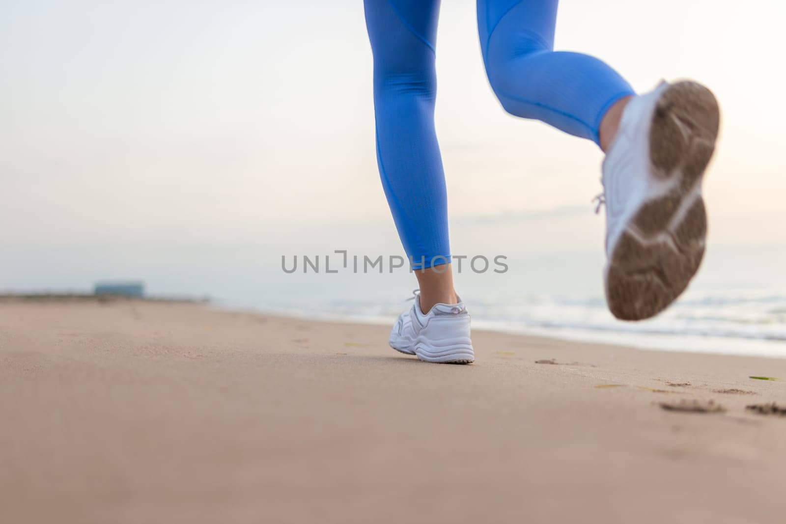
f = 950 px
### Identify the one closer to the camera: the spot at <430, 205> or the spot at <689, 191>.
spot at <689, 191>

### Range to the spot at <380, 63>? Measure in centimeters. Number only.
141.5

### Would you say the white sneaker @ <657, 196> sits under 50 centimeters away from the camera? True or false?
false

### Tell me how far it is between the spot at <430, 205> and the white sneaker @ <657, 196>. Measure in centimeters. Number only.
44.8

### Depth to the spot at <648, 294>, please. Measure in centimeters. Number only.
102.0

